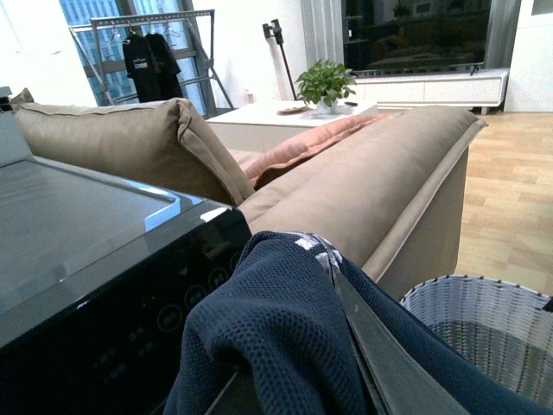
Prompt: 100 cm — is the woven grey-white basket at (484, 319) closer than that to the camera? Answer in JSON.
Response: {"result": true}

Prompt: For this image, is the camera closer to the spot at pixel (391, 139) or not, when compared with the spot at pixel (218, 267)? Answer in JSON.
Response: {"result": false}

Prompt: The beige sofa at (363, 182) nearer to the lens than the clothes at (259, 328)? Answer in JSON.
Response: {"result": false}

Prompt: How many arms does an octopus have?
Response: Eight arms

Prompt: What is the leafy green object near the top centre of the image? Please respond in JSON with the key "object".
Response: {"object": "potted plant"}

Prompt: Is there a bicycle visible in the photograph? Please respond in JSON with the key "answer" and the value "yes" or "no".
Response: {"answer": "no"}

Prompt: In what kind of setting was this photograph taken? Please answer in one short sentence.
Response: The photograph was taken indoors, in a living room.

Prompt: When you look at this picture and think about how far things are from the camera, which would you say is nearer, the spot at pixel (367, 143) or the spot at pixel (523, 241)? Answer in JSON.
Response: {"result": "spot at pixel (367, 143)"}

